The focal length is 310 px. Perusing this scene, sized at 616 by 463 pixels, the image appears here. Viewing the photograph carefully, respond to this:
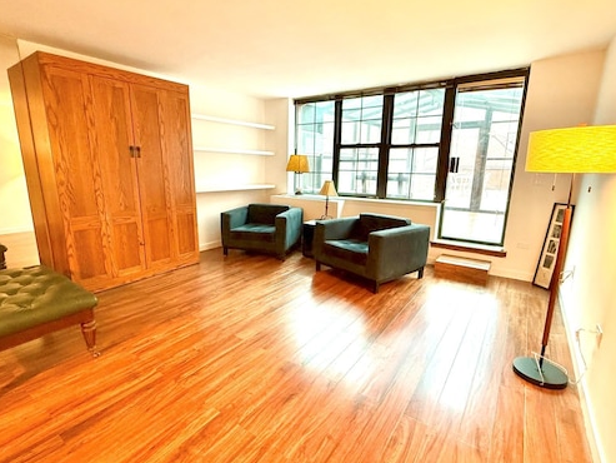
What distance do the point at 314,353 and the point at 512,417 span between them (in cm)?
115

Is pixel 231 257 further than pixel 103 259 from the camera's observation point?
Yes

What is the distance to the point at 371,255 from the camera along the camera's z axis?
3170mm

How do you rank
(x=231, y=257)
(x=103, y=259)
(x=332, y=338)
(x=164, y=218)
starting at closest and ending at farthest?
(x=332, y=338), (x=103, y=259), (x=164, y=218), (x=231, y=257)

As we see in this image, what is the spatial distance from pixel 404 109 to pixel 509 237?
6.98 ft

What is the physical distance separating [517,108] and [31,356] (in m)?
5.16

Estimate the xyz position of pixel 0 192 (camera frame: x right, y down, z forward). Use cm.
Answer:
(-272, -35, 252)

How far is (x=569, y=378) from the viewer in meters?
2.08

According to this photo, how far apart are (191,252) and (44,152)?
1834 millimetres

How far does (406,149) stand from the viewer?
4.48 metres

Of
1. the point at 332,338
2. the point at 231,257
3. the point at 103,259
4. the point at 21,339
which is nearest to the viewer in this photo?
the point at 21,339

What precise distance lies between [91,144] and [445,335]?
11.5 ft

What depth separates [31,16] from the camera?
2.20m

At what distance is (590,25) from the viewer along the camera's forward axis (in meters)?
2.61

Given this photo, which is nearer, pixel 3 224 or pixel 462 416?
pixel 462 416

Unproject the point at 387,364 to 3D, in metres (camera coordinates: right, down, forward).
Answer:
(0.52, 0.89, 2.09)

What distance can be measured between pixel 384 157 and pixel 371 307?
99.5 inches

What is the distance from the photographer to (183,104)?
11.4 feet

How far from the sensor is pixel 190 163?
368 cm

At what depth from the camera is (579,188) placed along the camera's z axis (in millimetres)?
3366

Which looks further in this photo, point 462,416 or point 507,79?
point 507,79

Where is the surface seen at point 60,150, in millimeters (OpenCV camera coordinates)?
(-2196, -710, 2561)

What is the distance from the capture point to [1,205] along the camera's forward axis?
254 centimetres
